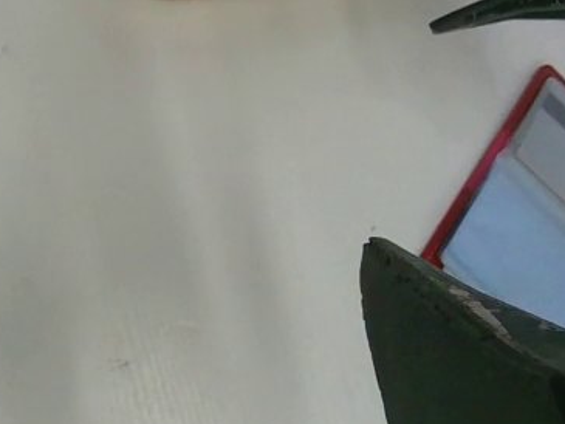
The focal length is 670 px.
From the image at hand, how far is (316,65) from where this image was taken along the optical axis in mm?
333

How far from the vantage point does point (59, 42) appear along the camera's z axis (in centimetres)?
27.5

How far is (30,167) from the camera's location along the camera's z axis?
25.9 centimetres

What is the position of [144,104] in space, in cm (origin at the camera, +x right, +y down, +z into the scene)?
(-6.1, -4.7, 28.7)

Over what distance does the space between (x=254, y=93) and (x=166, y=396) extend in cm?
14.1

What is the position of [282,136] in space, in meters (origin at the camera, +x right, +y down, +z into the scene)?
(-0.001, -0.035, 0.315)

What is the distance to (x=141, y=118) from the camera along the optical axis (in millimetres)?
285

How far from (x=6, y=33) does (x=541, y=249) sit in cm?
27.5

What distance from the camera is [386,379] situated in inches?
5.44

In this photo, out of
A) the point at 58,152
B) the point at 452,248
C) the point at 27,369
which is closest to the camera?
the point at 27,369

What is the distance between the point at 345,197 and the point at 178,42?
0.107 meters

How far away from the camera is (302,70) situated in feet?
1.077

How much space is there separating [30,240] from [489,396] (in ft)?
0.666

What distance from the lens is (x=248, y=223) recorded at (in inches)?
11.75

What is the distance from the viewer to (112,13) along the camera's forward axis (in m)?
0.289

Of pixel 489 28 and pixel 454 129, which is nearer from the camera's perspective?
pixel 454 129

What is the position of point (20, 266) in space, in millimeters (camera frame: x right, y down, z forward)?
(-102, 22, 250)

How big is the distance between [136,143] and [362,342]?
13.4 cm

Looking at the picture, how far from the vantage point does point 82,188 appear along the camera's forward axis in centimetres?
26.8

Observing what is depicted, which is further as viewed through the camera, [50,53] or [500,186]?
[500,186]

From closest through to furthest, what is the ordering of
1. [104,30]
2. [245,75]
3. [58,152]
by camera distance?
[58,152] → [104,30] → [245,75]

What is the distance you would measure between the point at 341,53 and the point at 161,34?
9.4cm

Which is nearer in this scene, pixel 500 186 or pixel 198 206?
pixel 198 206
